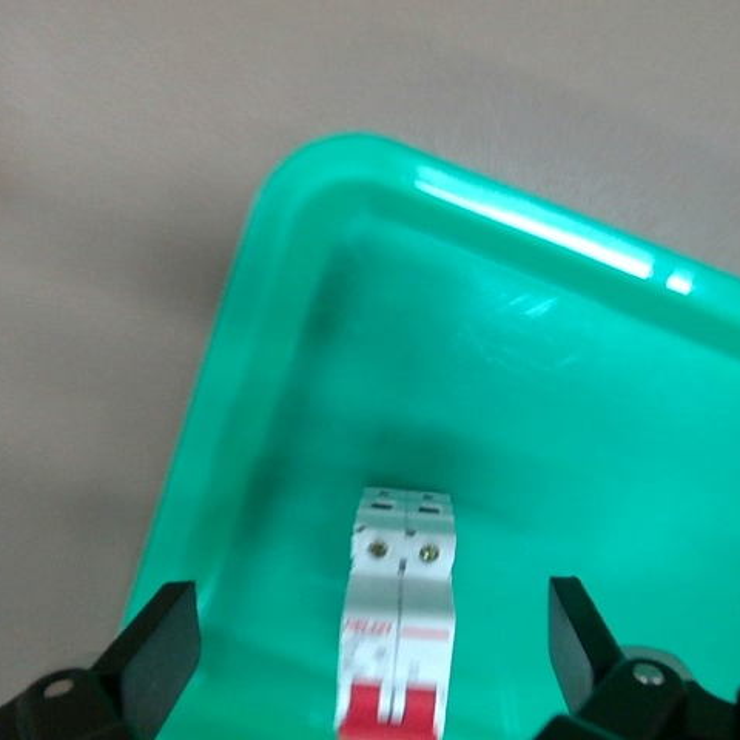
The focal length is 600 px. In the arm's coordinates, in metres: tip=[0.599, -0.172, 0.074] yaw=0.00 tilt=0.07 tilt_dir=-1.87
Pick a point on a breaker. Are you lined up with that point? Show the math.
Breaker: pixel (401, 618)
Where the gripper would land: (382, 521)
Offset right in the image ≈ 0.008 m
Offset up in the image ≈ -0.020 m
Image right, in the arm's axes = (cos(yaw), sin(yaw)) = (cos(0.00), sin(0.00)) = (1.000, 0.000)
Image up, in the arm's axes = (-sin(yaw), cos(yaw)) = (0.000, 1.000)
Move = offset right × image right + offset up × image up = 0.008 × (1.000, 0.000) + (-0.020) × (0.000, 1.000) = (0.008, -0.020) m
Target = tip + move = (0.599, -0.172) + (0.008, -0.020) = (0.607, -0.192) m
Length of the move = √(0.008² + (-0.020)²) = 0.022 m
Lined up (within 0.02 m)? 0.022 ≥ 0.02, so no
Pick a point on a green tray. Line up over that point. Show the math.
Green tray: pixel (655, 464)
Where the gripper would land: (382, 521)
Offset right in the image ≈ 0.108 m
Offset up in the image ≈ 0.008 m
Image right, in the arm's axes = (cos(yaw), sin(yaw)) = (cos(0.00), sin(0.00)) = (1.000, 0.000)
Image up, in the arm's axes = (-sin(yaw), cos(yaw)) = (0.000, 1.000)
Move = offset right × image right + offset up × image up = 0.108 × (1.000, 0.000) + 0.008 × (0.000, 1.000) = (0.108, 0.008) m
Target = tip + move = (0.599, -0.172) + (0.108, 0.008) = (0.707, -0.164) m
Length of the move = √(0.108² + 0.008²) = 0.108 m
Lined up before moving (within 0.02 m)? 0.108 ≥ 0.02, so no
